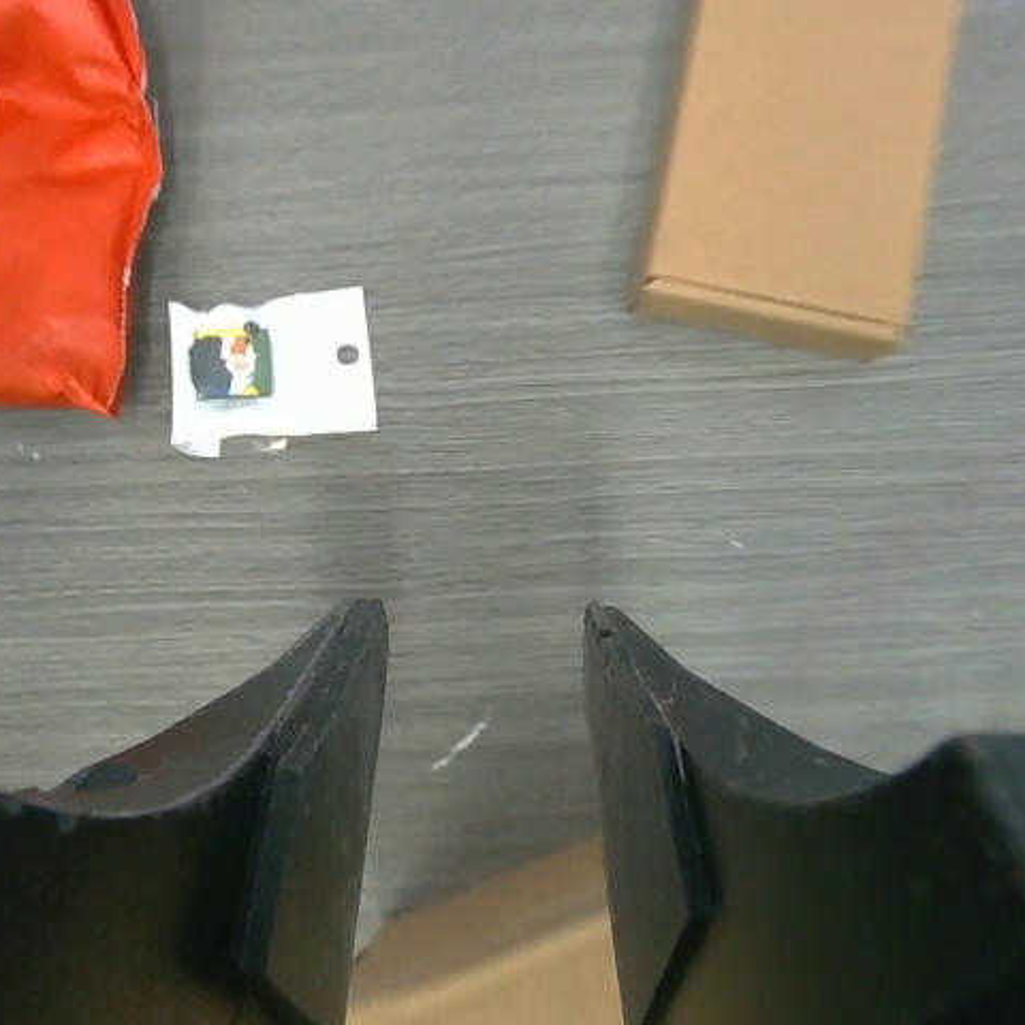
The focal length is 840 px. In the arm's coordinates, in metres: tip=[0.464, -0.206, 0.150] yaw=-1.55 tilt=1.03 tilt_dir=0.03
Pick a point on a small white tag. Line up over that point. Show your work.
Small white tag: at (270, 374)
Going straight down, the gripper lands at: (493, 632)
Offset right in the image ≈ -0.074 m
Offset up in the image ≈ 0.085 m
Image right, in the arm's axes = (cos(yaw), sin(yaw)) = (cos(-1.55), sin(-1.55)) = (0.021, -1.000)
Image up, in the arm's axes = (-sin(yaw), cos(yaw)) = (1.000, 0.021)
Move = offset right × image right + offset up × image up = -0.074 × (0.021, -1.000) + 0.085 × (1.000, 0.021) = (0.083, 0.076) m
New position = tip + move = (0.464, -0.206) + (0.083, 0.076) = (0.547, -0.130) m
Length of the move = √(0.083² + 0.076²) = 0.113 m
Lined up before the move (within 0.02 m)? 0.113 ≥ 0.02, so no
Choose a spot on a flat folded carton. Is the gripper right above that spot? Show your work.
Flat folded carton: at (799, 161)
Going straight down, the gripper lands at: (493, 632)
Offset right in the image ≈ 0.097 m
Offset up in the image ≈ 0.145 m
Image right, in the arm's axes = (cos(yaw), sin(yaw)) = (cos(-1.55), sin(-1.55)) = (0.021, -1.000)
Image up, in the arm's axes = (-sin(yaw), cos(yaw)) = (1.000, 0.021)
Move = offset right × image right + offset up × image up = 0.097 × (0.021, -1.000) + 0.145 × (1.000, 0.021) = (0.147, -0.094) m
New position = tip + move = (0.464, -0.206) + (0.147, -0.094) = (0.611, -0.300) m
Length of the move = √(0.147² + (-0.094)²) = 0.174 m
Lined up (within 0.02 m)? 0.174 ≥ 0.02, so no
